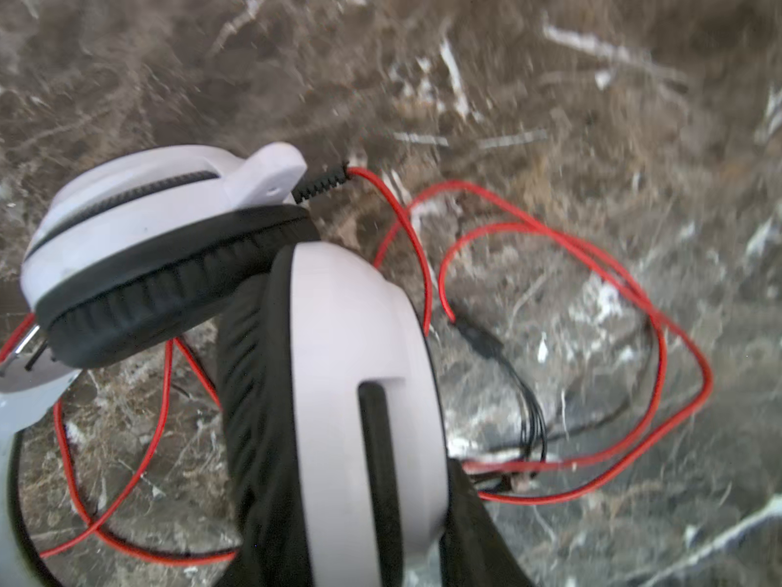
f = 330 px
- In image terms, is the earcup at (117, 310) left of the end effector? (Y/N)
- Y.
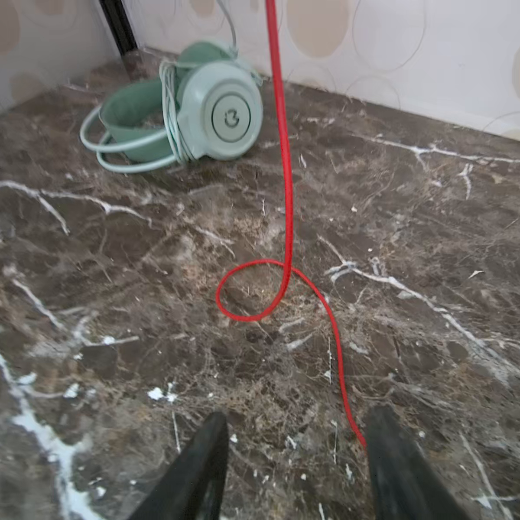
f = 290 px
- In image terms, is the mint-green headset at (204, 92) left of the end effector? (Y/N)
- Y.
